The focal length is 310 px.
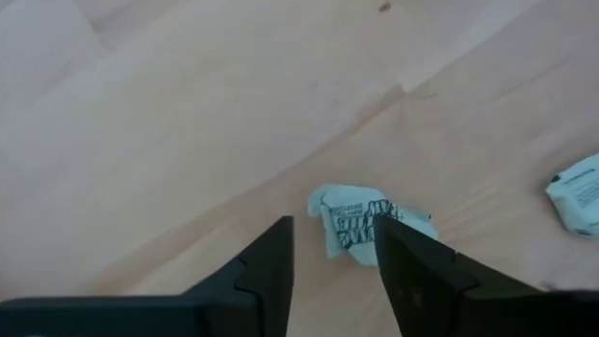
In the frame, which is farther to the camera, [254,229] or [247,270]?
[254,229]

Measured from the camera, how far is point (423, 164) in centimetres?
13.3

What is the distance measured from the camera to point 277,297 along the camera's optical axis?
0.243ft

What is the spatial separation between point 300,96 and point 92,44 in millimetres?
94

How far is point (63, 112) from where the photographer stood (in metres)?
0.13

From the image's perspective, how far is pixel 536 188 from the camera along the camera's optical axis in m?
0.13

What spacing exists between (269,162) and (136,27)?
0.275 ft

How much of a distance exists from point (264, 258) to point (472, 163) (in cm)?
10.5

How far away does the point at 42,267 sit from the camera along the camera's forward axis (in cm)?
12.7

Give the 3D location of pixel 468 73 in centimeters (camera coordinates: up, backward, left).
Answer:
(4.2, -13.6, -7.5)

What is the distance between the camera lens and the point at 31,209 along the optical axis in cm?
13.0

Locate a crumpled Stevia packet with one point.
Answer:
(371,223)

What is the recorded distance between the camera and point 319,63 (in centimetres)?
13.6

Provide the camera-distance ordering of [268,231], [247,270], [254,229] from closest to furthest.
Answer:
1. [247,270]
2. [268,231]
3. [254,229]

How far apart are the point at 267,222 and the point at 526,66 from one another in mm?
134

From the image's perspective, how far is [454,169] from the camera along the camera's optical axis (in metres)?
0.13

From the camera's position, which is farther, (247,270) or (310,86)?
(310,86)

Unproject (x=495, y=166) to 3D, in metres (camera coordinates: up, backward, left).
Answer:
(0.001, -0.133, -0.085)
